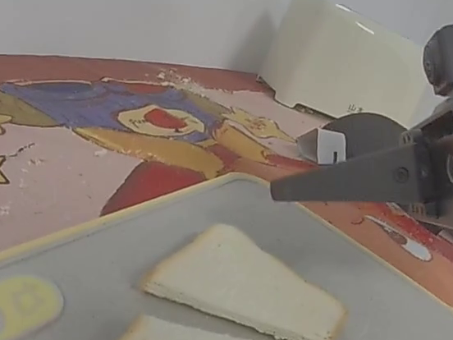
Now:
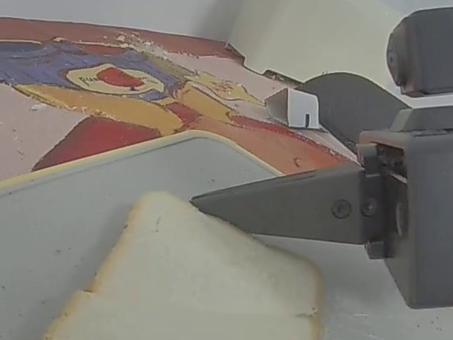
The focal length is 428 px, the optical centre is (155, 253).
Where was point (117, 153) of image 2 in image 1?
[172, 197]
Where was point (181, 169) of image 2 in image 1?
[225, 210]
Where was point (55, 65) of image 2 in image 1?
[106, 106]
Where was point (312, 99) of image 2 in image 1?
[339, 137]
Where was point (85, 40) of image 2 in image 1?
[130, 79]
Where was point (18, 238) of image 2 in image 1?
[100, 275]
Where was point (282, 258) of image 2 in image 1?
[314, 293]
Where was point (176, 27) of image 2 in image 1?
[211, 60]
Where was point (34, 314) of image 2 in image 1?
[120, 339]
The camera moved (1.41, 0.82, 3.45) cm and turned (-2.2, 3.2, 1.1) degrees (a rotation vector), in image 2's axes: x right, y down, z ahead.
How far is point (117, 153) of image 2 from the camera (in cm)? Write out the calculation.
Match in image 1: (172, 197)
Lens distortion: small
With the camera's turn undone = (172, 197) rotated by (2.2, -3.2, -1.1) degrees = (147, 180)
Parallax in x = 147 − 117 = 30 px
Pixels from centre = 147 − 155 = -8 px
Depth = (focal length × move right − pixels from centre × move ahead) / parallax = (428 × 1.41 − (-8) × 3.45) / 30 = (603.48 − (-27.6)) / 30 = 631.08 / 30 = 21.0 cm
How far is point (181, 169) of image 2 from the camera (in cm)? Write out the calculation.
Match in image 1: (225, 210)
Lens distortion: small
With the camera's turn undone = (225, 210) rotated by (2.2, -3.2, -1.1) degrees = (200, 193)
Parallax in y = 193 − 169 = 24 px
Pixels from centre = 193 − 253 = -60 px
Depth = (focal length × move down − pixels from centre × move ahead) / parallax = (428 × 0.82 − (-60) × 3.45) / 24 = (350.96 − (-207)) / 24 = 557.96 / 24 = 23.2 cm
